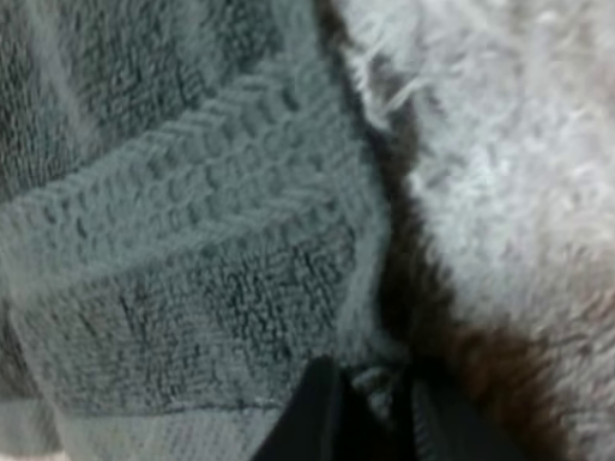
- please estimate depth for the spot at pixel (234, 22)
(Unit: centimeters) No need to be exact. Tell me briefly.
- Along the camera's viewing axis, the spot at pixel (234, 22) is 12 centimeters out.
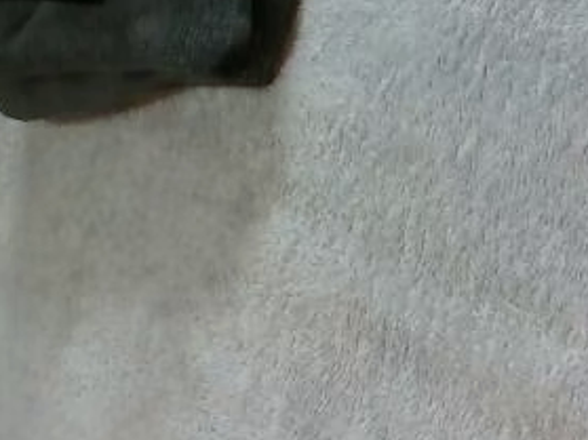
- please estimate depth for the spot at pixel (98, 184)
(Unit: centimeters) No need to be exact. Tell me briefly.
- Along the camera's viewing axis, the spot at pixel (98, 184) is 55 centimeters out.
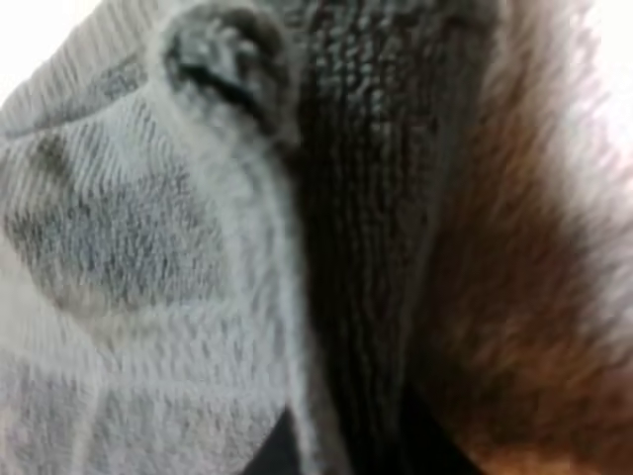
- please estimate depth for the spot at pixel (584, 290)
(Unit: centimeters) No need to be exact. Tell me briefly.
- Along the camera's viewing axis, the spot at pixel (584, 290) is 10 centimeters out.
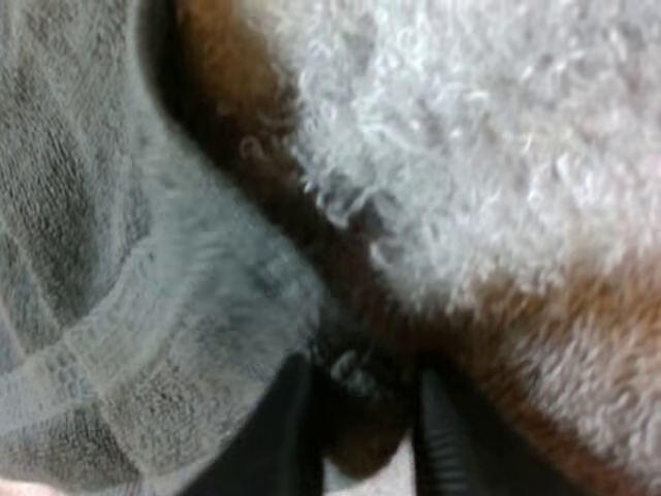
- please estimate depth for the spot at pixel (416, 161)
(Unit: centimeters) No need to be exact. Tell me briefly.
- Along the camera's viewing axis, the spot at pixel (416, 161) is 10 centimeters out.
